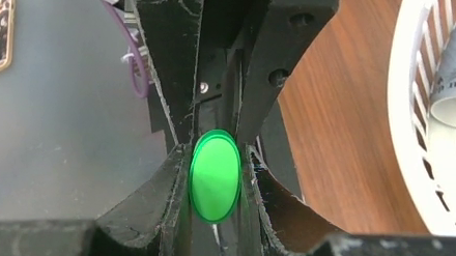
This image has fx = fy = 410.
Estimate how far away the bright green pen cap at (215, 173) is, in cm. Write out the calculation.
True size ≈ 2.7 cm
Opposite edges: (215, 130), (215, 223)
Size in pixels = 223 - 130 = 93 px
Depth = focal length × true size / size in pixels = 410 × 2.7 / 93 = 11.9 cm
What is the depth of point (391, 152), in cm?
39.0
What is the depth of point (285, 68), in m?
0.152
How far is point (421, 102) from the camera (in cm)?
30.4
